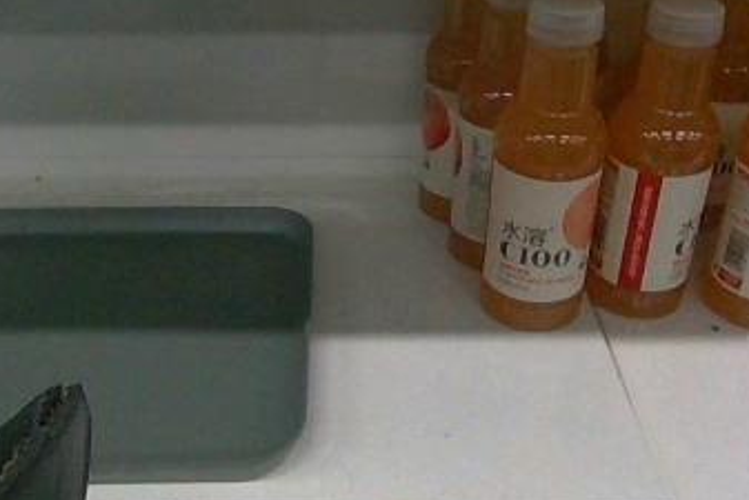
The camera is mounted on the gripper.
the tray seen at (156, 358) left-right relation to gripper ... left
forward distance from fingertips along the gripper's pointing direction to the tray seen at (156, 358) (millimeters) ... 316
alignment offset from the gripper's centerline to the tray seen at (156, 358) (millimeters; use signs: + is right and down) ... (-129, 260)
